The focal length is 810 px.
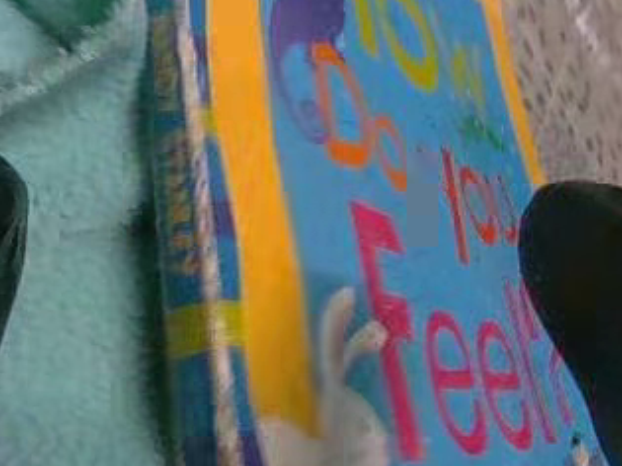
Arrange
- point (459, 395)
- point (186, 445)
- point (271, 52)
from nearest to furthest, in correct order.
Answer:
point (186, 445)
point (271, 52)
point (459, 395)

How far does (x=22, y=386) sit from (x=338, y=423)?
1.91 inches

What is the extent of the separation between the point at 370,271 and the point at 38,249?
64 millimetres

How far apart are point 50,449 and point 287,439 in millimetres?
32

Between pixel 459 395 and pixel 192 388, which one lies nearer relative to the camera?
pixel 192 388

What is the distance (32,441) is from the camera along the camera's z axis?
0.095m

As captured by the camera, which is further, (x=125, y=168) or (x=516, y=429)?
(x=516, y=429)

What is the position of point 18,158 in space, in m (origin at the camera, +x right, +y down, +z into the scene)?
(-0.038, -0.009, 0.101)

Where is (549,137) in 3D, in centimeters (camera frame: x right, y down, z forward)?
(8.8, -3.6, 30.8)

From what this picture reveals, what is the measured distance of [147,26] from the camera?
0.115m

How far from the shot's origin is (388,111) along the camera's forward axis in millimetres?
174

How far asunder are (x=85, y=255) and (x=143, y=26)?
35 mm

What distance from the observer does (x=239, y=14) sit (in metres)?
0.131

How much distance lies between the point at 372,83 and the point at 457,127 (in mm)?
46

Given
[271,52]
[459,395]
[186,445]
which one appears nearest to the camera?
[186,445]

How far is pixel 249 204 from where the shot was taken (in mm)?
119

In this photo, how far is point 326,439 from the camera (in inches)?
4.74

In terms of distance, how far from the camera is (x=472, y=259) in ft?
0.628

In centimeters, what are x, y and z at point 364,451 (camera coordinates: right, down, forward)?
(0.8, 3.3, 12.8)

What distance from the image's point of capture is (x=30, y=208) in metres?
0.102

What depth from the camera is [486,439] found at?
168 mm

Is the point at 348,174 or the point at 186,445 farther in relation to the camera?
the point at 348,174
